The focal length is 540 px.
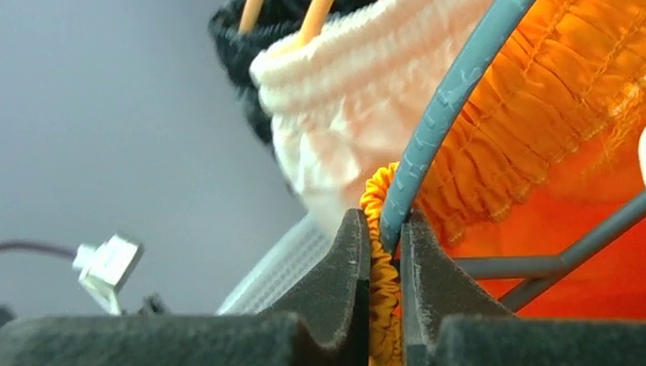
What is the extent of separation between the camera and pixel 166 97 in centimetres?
64.3

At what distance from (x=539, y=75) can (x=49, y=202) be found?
619 mm

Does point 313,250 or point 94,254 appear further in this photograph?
point 313,250

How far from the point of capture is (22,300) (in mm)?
686

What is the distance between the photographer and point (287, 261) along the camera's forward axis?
2.335 ft

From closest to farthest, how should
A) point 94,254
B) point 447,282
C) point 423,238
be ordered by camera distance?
point 447,282 < point 423,238 < point 94,254

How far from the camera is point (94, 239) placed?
691 mm

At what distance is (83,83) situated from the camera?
60.0cm

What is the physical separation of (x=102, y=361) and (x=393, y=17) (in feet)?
0.670

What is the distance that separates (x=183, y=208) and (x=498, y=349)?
0.716 meters

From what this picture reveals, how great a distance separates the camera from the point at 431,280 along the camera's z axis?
0.091 meters

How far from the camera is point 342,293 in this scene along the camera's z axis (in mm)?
87

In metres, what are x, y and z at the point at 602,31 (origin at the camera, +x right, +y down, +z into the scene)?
(0.085, -0.046, 0.152)

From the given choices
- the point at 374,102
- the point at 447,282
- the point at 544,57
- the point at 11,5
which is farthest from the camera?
the point at 11,5

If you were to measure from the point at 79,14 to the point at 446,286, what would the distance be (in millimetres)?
579

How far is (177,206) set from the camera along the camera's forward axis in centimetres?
71.8

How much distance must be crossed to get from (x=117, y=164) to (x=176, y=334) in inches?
26.13

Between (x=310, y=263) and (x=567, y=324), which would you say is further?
(x=310, y=263)

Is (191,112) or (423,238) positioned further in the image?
(191,112)

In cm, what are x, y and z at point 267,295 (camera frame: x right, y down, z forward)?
(-6.9, 14.6, 72.0)

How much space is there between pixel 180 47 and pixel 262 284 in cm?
30.9

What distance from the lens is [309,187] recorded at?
27.6 cm

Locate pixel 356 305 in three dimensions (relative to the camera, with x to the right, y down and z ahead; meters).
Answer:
(0.005, 0.019, 0.084)
